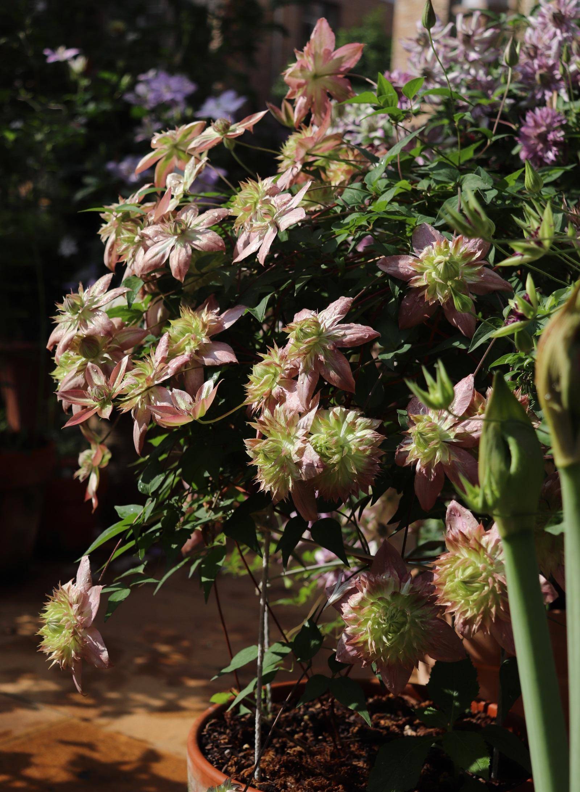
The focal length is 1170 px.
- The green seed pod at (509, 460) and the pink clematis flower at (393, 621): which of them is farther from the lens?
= pink clematis flower
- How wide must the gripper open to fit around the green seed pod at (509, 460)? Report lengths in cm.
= 3.8
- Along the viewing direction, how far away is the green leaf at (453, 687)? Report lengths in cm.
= 106.8
